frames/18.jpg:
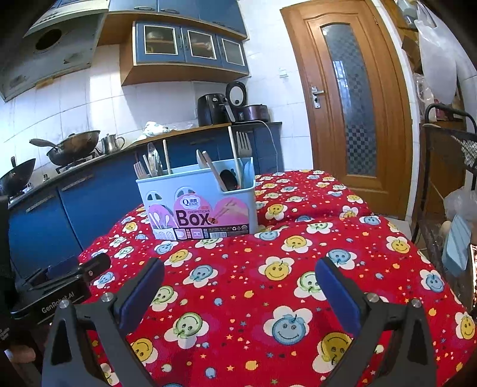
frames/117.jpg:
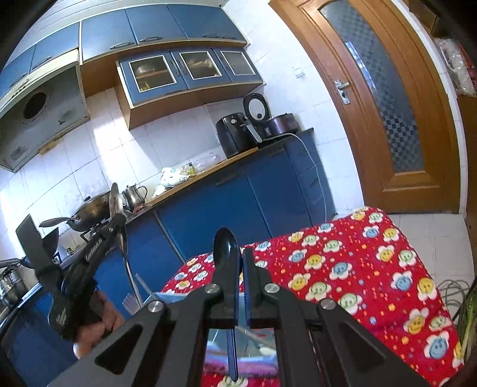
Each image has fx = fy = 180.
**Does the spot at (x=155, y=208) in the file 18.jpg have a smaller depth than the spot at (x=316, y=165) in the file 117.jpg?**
Yes

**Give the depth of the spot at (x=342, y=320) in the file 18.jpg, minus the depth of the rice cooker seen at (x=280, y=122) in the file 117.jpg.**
-113.2 centimetres

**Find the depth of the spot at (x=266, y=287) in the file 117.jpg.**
7.9 centimetres

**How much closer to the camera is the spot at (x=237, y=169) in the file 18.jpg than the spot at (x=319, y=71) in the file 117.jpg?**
63.0 centimetres

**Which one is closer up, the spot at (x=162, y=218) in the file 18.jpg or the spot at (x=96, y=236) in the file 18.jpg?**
The spot at (x=162, y=218) in the file 18.jpg

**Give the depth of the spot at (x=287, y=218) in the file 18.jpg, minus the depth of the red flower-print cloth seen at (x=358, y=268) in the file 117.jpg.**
7.7 centimetres

